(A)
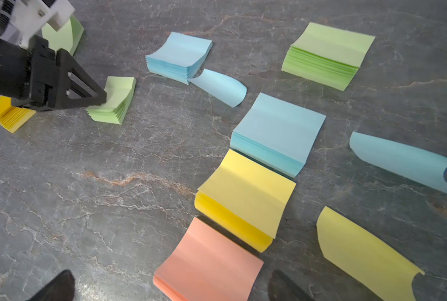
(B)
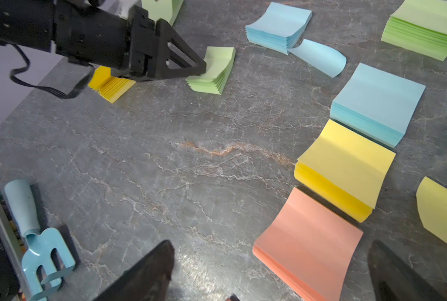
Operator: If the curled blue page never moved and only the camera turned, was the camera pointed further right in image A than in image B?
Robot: Yes
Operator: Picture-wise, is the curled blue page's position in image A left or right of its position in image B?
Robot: Left
